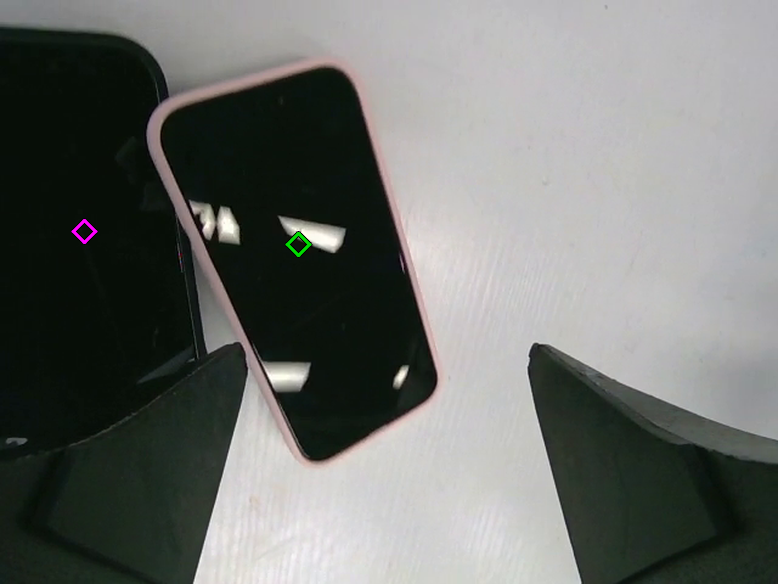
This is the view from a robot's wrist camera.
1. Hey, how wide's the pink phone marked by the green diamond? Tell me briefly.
Roughly 7.5 centimeters.
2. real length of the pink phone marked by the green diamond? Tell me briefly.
It's about 14.9 centimeters long.
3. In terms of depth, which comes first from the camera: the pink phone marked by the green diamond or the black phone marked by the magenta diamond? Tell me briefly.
The black phone is closest.
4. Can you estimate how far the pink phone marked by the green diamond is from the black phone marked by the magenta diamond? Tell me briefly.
Roughly 6.9 centimeters.
